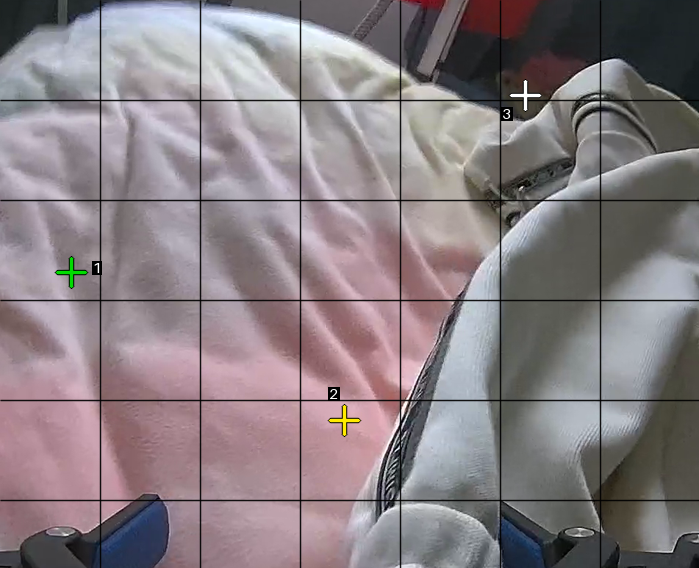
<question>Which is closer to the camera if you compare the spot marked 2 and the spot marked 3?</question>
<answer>the spot marked 2</answer>
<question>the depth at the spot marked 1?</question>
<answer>about 22.4 centimeters</answer>
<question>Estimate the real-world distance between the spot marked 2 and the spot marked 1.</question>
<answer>about 13.7 centimeters</answer>
